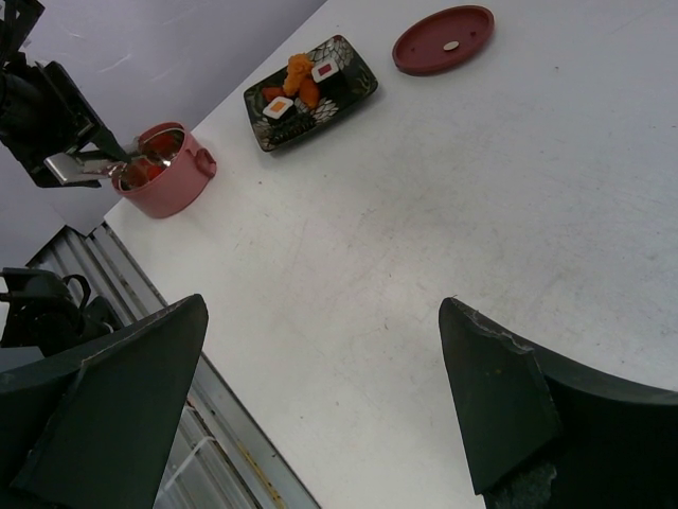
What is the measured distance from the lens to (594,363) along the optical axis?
32.6 cm

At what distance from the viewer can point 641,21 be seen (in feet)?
1.578

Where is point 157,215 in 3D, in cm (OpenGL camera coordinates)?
(-28.6, 7.1, -65.0)

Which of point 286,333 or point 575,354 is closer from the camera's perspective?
point 575,354

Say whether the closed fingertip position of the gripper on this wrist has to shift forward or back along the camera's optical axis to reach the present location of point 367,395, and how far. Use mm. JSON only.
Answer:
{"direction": "forward", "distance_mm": 235}

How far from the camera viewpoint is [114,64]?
26.48 inches

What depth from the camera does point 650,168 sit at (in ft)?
1.275

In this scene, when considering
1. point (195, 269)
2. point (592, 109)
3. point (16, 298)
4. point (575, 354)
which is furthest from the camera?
point (195, 269)

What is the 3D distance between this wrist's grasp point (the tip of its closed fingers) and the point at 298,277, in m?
0.341

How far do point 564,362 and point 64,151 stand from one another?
487 millimetres

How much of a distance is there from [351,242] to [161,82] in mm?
509

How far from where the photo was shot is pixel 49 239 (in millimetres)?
732

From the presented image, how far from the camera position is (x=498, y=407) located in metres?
0.098

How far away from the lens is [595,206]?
0.391m

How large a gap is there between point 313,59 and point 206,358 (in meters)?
0.490

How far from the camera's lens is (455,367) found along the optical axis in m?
0.133

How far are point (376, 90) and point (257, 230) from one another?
0.889 feet

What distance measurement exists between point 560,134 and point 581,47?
143 mm

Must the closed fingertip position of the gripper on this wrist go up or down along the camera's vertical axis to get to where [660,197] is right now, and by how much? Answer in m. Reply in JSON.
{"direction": "up", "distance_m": 0.073}

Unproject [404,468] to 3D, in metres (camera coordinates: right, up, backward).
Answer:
(0.054, -0.171, -0.341)

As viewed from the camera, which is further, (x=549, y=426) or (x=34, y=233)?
(x=34, y=233)

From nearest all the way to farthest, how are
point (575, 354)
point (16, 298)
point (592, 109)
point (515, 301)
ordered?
point (575, 354), point (515, 301), point (16, 298), point (592, 109)

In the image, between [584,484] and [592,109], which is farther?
[592,109]

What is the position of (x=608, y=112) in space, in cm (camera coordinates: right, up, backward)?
(28.7, 15.7, -43.6)

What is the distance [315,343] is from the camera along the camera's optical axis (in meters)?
0.434

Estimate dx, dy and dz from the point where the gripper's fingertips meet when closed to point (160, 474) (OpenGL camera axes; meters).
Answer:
(-0.044, -0.043, 0.035)

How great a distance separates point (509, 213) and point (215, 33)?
2.091 feet
